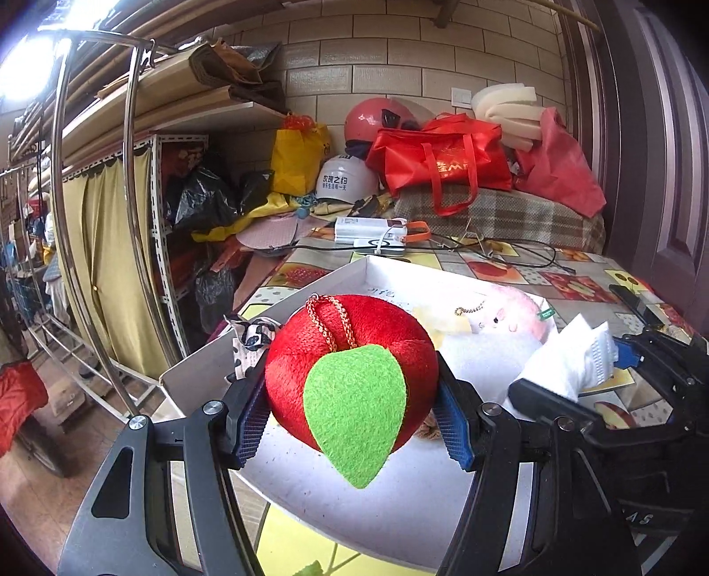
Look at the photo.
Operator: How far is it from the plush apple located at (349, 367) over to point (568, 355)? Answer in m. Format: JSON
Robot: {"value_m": 0.116}
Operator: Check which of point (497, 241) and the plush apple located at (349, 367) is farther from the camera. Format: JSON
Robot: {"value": "point (497, 241)"}
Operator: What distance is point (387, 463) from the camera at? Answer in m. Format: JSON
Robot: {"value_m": 0.144}
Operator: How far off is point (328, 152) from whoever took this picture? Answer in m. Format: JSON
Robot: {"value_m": 0.849}
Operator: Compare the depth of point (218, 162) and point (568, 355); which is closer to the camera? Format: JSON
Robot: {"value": "point (568, 355)"}
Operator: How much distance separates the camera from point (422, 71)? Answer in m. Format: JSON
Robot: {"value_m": 0.795}
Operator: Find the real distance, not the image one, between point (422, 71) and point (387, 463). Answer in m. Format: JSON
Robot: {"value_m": 1.197}
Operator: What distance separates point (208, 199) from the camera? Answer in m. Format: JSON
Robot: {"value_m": 0.750}
